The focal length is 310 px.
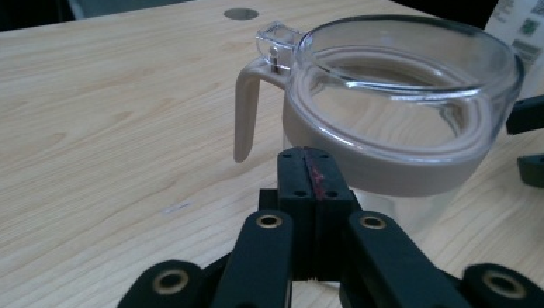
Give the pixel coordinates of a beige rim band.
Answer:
[397, 173]

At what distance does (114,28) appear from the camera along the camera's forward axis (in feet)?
1.24

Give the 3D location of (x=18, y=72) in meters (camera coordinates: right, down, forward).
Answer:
(-0.245, -0.079, 0.294)

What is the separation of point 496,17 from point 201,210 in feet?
1.09

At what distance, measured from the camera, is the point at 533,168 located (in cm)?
17.4

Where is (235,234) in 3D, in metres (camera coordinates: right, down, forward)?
(-0.021, 0.046, 0.176)

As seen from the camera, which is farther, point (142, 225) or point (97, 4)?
point (97, 4)

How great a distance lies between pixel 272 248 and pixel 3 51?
0.41 meters

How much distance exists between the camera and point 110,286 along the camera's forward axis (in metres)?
0.15

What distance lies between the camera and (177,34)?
37.4cm

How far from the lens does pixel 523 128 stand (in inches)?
8.38

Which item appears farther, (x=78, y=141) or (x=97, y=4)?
(x=97, y=4)

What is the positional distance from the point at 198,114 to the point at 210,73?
69 mm

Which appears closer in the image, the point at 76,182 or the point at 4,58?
the point at 76,182

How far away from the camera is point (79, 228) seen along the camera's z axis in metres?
0.17

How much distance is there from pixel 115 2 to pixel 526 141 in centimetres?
161.4

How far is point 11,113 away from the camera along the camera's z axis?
0.25 m

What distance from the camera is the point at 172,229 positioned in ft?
0.58
